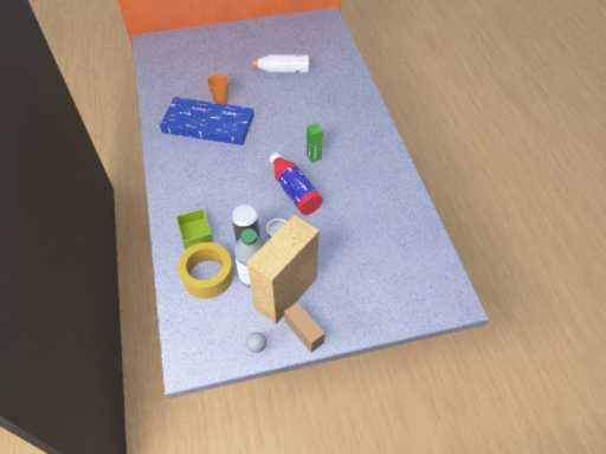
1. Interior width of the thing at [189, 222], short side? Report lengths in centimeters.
6 centimetres.
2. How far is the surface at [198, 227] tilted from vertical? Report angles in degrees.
89°.
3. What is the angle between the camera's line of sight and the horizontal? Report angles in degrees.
55°.
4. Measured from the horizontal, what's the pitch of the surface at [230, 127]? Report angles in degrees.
0°.
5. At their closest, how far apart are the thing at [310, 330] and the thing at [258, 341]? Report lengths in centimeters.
5 centimetres.
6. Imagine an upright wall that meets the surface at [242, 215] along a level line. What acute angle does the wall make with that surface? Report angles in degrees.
89°.
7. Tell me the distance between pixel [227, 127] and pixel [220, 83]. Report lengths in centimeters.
15 centimetres.
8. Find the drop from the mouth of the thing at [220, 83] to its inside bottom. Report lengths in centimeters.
7 centimetres.
